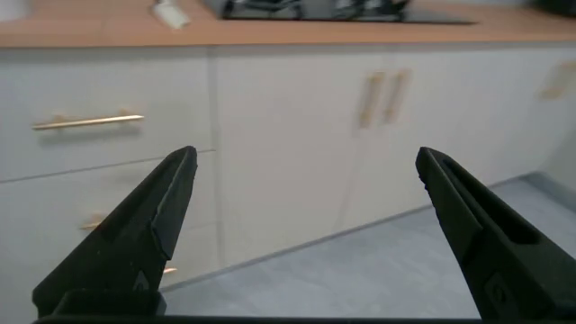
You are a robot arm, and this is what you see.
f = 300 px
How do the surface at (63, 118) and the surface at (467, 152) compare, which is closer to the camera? Looks like the surface at (63, 118).
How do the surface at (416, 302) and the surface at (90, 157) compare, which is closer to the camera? Looks like the surface at (90, 157).
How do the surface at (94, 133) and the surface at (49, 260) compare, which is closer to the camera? Looks like the surface at (94, 133).
